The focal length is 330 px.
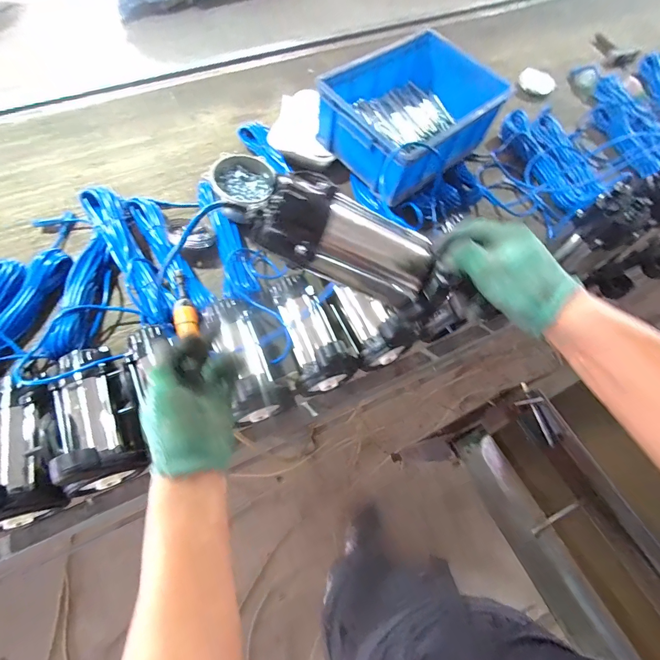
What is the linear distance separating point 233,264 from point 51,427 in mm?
430

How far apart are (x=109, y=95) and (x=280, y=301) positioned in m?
1.04

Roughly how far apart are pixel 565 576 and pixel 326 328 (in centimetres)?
60.5

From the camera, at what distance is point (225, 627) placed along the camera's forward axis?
0.990 feet

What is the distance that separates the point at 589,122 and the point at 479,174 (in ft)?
1.62

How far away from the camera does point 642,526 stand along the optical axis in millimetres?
571

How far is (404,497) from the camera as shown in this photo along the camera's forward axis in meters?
1.27

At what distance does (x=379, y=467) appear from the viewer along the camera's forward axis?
1323mm

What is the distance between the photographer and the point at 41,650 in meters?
1.26

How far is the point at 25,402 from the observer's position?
57.3cm

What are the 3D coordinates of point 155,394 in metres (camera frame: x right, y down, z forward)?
(-0.172, 0.063, 0.327)

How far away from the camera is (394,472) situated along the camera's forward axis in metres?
1.31

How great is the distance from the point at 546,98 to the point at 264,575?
1939 mm

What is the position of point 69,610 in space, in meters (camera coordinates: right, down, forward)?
(-0.939, 1.011, 1.199)

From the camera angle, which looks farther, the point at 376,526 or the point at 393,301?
the point at 376,526

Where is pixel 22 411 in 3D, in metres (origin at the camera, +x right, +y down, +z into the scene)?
(-0.532, 0.140, 0.575)

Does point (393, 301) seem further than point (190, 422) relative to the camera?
Yes

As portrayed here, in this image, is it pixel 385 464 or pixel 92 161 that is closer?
pixel 92 161

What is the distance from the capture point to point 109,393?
57.7 centimetres

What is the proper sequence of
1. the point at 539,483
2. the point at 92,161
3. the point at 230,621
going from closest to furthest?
1. the point at 230,621
2. the point at 539,483
3. the point at 92,161

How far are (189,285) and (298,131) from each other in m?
0.52

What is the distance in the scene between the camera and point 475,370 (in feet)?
5.22

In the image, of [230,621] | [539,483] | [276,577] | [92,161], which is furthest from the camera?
[276,577]
